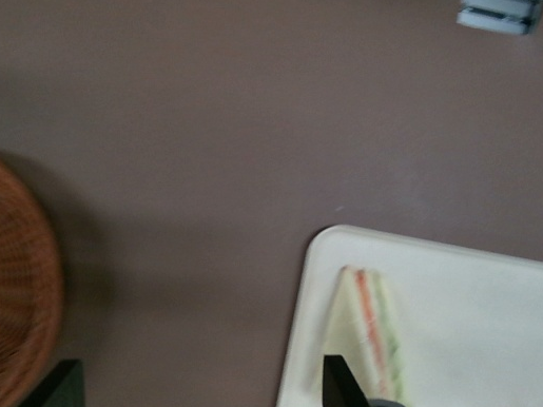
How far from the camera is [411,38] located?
17.34 inches

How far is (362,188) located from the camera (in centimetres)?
43.7

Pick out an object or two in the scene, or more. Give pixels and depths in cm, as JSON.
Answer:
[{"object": "sandwich", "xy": [369, 326], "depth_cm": 43.3}, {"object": "cream tray", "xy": [469, 279], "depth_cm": 44.1}]

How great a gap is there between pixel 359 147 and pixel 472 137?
4.88 inches

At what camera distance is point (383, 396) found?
42.1cm

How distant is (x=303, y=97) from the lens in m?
0.434

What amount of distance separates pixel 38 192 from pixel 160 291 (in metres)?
0.162

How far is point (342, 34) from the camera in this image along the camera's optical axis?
436 mm

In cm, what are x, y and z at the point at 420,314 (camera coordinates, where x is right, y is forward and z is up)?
(16.0, 43.8, -12.0)

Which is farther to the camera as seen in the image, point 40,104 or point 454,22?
point 454,22

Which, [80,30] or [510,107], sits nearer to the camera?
[80,30]

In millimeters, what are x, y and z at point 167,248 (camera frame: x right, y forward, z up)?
(-110, 425, -47)

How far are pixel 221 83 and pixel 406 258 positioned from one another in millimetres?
268

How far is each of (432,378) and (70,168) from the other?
44.5 centimetres

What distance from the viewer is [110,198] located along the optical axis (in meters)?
0.421

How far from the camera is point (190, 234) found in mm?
426

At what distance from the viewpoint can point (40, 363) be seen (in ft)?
1.192
